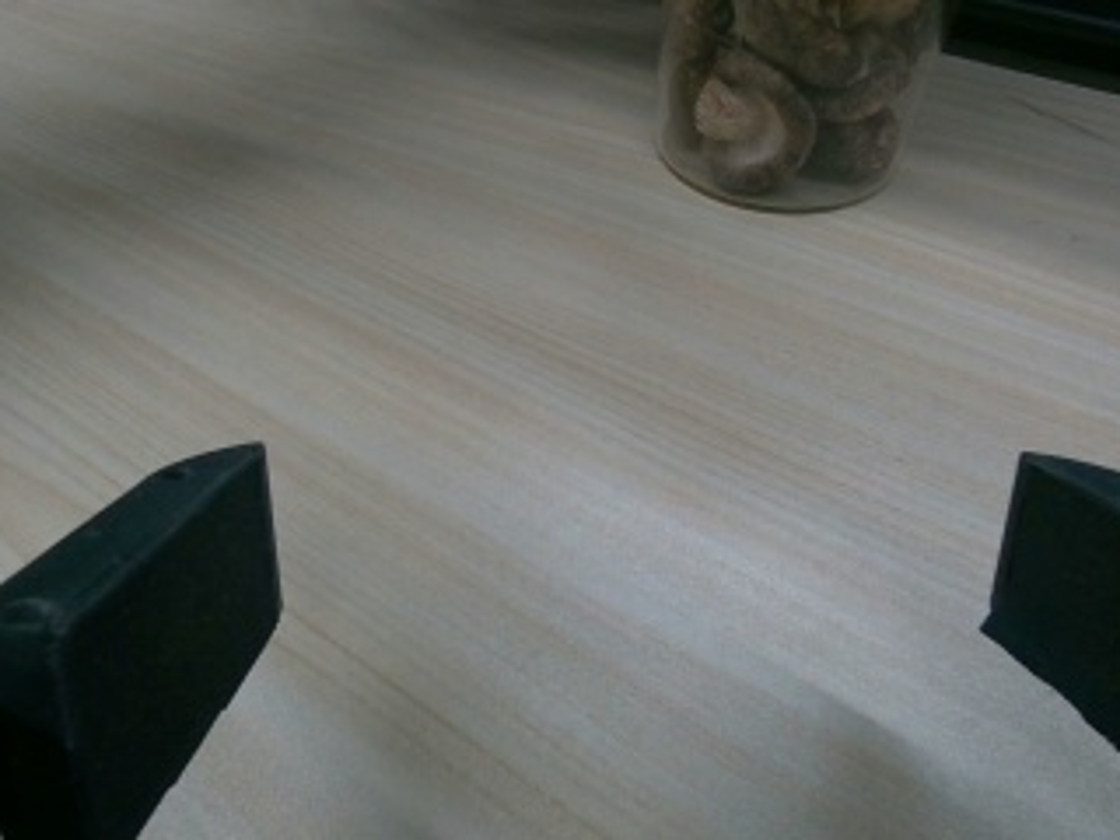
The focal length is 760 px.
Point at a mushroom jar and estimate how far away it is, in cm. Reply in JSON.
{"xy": [792, 75], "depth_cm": 16.5}
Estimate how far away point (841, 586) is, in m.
0.12
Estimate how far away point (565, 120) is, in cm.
21.5
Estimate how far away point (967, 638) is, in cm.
11.8
